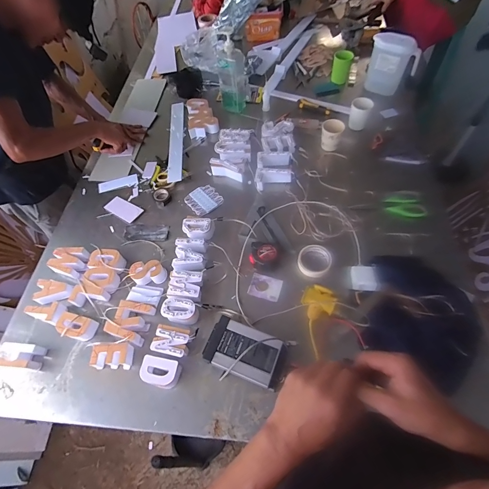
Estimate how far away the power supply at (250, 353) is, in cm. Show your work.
Endpoints: (209, 337), (282, 369)
True size ≈ 18.6 cm
Apparent size = sqrt((282 - 209)^2 + (369 - 337)^2) = 80 px
Focal length ≈ 300 px
Depth = focal length * true size / apparent size = 300 * 18.6 / 80 = 69.8 cm
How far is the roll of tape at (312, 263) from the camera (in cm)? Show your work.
Endpoints: (297, 261), (332, 261)
True size ≈ 9.6 cm
Apparent size = 332 - 297 = 35 px
Depth = focal length * true size / apparent size = 300 * 9.6 / 35 = 82.3 cm
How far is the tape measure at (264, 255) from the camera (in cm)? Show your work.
Endpoints: (249, 255), (279, 255)
True size ≈ 8.6 cm
Apparent size = 279 - 249 = 30 px
Depth = focal length * true size / apparent size = 300 * 8.6 / 30 = 86.0 cm
